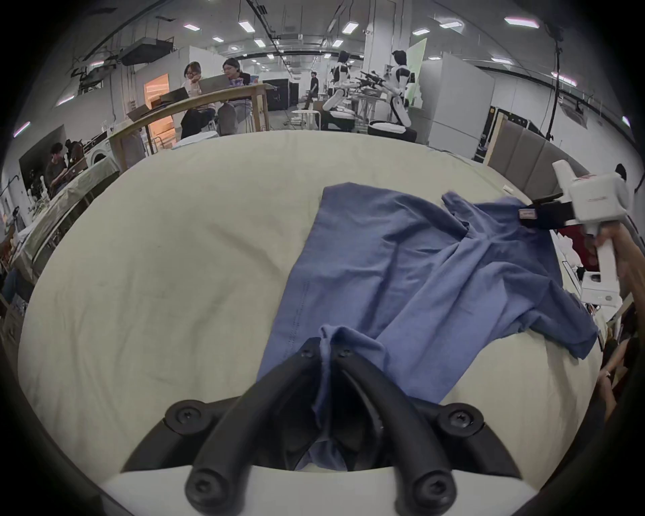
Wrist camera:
From the viewpoint of this shot, is the surface at column 376, row 110 under 100 centimeters away? -> No.
From the viewpoint of this shot, is the surface at column 214, row 314 under 25 centimeters away? -> Yes.
From the viewpoint of this shot, is the surface at column 224, row 173 under 50 centimeters away? -> Yes.
